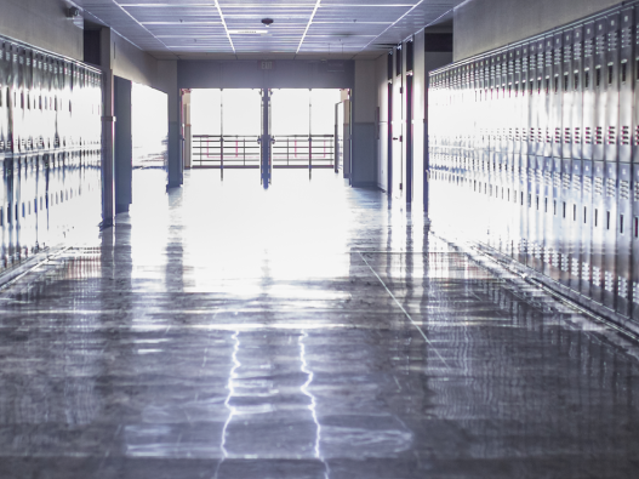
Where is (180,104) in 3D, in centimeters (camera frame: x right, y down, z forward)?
(-332, -321, 2205)

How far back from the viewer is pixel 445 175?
42.3 feet

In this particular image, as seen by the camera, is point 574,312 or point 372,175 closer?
point 574,312

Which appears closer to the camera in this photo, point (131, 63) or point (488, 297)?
point (488, 297)

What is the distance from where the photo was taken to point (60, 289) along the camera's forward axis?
7.94m

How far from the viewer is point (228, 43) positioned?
18.3 m

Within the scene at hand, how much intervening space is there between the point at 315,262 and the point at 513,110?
2468mm

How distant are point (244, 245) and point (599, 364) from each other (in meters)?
5.77

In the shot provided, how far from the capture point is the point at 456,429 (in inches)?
172

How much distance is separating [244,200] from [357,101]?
548 cm

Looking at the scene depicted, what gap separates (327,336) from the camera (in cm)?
623

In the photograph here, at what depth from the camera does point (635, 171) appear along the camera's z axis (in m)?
6.46

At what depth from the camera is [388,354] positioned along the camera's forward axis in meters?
5.76

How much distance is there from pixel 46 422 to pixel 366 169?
60.6ft

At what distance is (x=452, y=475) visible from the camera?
378 cm

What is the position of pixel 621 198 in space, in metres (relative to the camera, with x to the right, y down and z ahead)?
(2.08, -0.29, 6.73)

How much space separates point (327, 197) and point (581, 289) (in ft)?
36.8

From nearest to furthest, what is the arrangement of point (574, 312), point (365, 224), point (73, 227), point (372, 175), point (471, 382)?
1. point (471, 382)
2. point (574, 312)
3. point (73, 227)
4. point (365, 224)
5. point (372, 175)

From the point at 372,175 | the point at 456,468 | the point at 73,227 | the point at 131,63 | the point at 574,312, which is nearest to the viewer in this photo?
the point at 456,468

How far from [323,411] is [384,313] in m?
2.51

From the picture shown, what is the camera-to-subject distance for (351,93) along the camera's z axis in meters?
22.4

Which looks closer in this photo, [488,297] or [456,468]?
[456,468]

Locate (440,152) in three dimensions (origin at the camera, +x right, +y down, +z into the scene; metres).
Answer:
(1.68, -1.22, 13.27)
